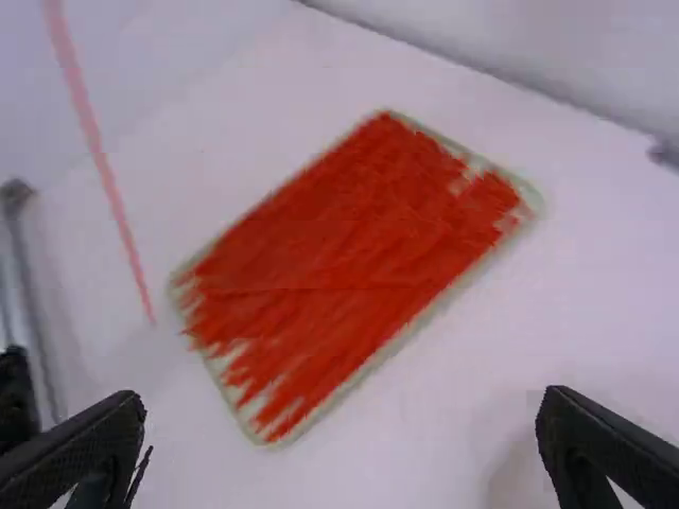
- lens-to-spot at (136, 191) distance: 64.4cm
- range to the spot at (596, 330): 34.6cm
- the spot at (644, 389) depth from viewpoint: 31.3cm
- the spot at (142, 92)/the spot at (131, 291) farther from lens: the spot at (142, 92)
- depth of the spot at (156, 325): 48.6cm
- the spot at (136, 191) to the spot at (286, 200) dist: 27.9cm
- the spot at (286, 200) range from camera: 52.6cm
